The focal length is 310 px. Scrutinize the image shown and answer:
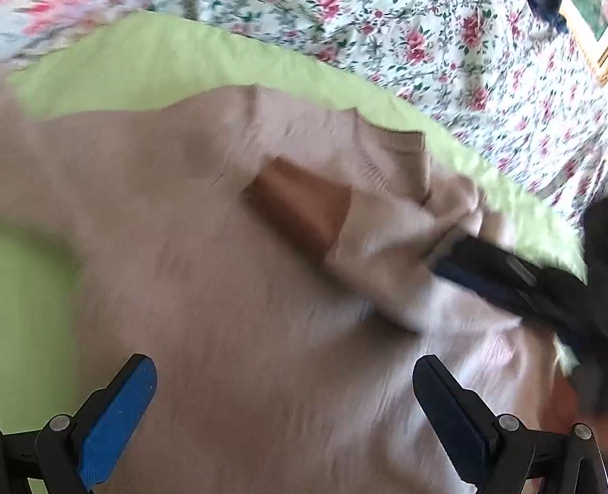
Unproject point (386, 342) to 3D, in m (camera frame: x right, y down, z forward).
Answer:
(0.057, 0.064, 0.198)

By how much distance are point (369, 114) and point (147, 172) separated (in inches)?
11.02

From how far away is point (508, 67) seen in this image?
14.31 inches

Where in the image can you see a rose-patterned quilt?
(391, 6)

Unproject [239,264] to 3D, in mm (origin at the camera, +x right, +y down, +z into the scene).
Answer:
(-37, 10, 176)

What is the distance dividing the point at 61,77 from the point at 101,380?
275mm

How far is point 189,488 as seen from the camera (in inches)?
4.03

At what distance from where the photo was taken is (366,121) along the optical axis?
32.7 centimetres

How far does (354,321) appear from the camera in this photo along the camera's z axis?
19.3cm

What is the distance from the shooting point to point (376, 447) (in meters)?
0.156

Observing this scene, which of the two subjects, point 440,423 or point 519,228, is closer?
point 440,423

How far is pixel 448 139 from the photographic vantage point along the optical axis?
17.86 inches

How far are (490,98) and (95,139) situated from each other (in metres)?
0.550

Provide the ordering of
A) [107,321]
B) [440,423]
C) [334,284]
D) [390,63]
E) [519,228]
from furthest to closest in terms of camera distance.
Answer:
1. [519,228]
2. [390,63]
3. [334,284]
4. [107,321]
5. [440,423]

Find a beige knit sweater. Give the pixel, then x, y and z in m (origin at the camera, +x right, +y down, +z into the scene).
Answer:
[216, 331], at (-0.045, 0.044, 0.151)

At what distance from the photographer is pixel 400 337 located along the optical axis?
0.204 meters

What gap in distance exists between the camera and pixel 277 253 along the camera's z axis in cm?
19.1

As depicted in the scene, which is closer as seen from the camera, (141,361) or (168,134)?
(141,361)

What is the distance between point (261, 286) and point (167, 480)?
0.387 ft
